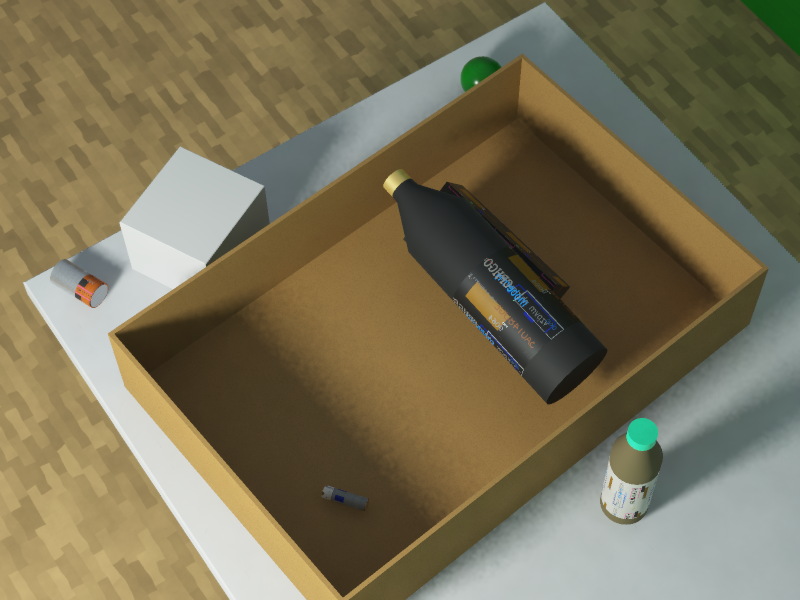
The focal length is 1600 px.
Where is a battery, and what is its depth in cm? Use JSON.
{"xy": [79, 283], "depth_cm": 185.5}
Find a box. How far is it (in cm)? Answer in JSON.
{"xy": [191, 218], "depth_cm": 182.1}
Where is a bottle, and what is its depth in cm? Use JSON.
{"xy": [496, 289], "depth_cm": 172.7}
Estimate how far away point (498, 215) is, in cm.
193.6
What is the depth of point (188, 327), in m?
1.81
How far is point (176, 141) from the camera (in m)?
2.78
